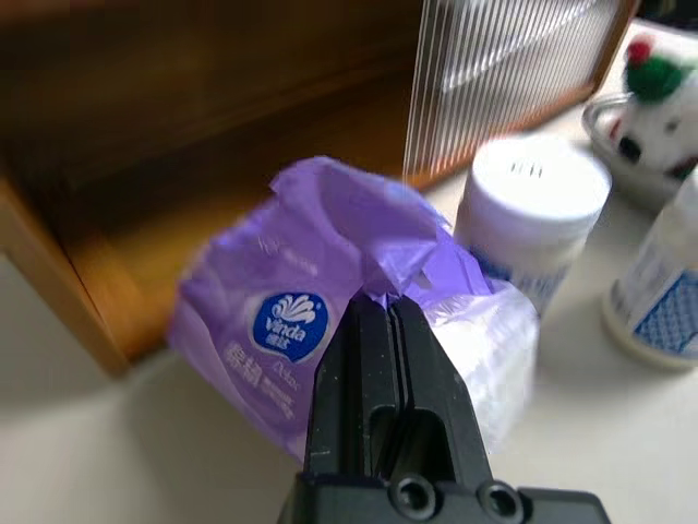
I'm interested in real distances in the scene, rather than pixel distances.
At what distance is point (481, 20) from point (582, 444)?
235mm

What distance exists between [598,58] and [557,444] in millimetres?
370

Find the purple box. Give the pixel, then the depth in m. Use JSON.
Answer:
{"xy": [274, 329], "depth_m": 0.124}

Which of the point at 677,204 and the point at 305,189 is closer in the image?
the point at 305,189

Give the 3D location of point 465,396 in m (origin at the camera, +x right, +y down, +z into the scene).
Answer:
(0.020, 0.022, 0.072)

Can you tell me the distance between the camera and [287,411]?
0.121m

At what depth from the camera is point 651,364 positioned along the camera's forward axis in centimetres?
22.4

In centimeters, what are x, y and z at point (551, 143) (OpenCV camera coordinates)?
(9.1, -5.4, 19.1)

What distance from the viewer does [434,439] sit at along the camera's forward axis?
68mm

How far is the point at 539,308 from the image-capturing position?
0.211 metres

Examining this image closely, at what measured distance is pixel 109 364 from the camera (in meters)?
0.204

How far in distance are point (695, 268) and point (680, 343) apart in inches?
1.71

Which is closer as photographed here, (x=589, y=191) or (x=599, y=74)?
(x=589, y=191)

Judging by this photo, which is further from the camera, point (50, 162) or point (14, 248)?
point (50, 162)

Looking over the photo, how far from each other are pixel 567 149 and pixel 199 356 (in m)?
0.174

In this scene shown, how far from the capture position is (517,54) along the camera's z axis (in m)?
0.297

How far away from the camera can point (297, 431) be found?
0.119m

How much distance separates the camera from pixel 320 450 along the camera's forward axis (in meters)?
0.062
